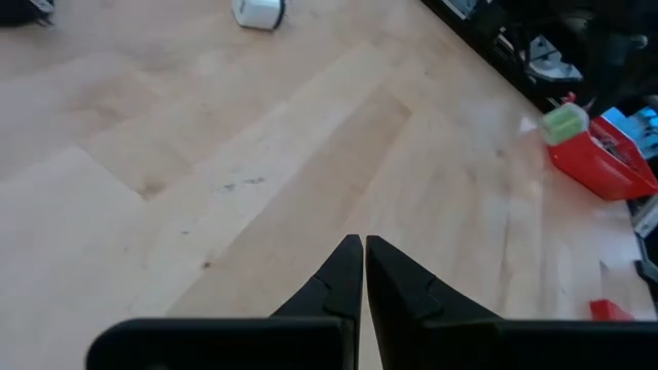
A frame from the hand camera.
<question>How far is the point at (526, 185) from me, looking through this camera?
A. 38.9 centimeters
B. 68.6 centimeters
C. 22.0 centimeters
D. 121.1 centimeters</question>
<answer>A</answer>
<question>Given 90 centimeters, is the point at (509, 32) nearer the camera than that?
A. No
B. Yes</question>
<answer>B</answer>
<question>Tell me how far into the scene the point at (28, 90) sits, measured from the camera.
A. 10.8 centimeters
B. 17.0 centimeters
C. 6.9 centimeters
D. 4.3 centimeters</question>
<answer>B</answer>
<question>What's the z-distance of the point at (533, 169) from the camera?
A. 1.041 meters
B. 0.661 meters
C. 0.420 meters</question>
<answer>C</answer>
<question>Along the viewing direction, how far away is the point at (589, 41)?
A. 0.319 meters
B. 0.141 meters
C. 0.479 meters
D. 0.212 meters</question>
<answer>A</answer>
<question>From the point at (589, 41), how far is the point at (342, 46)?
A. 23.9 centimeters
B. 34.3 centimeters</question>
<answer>A</answer>
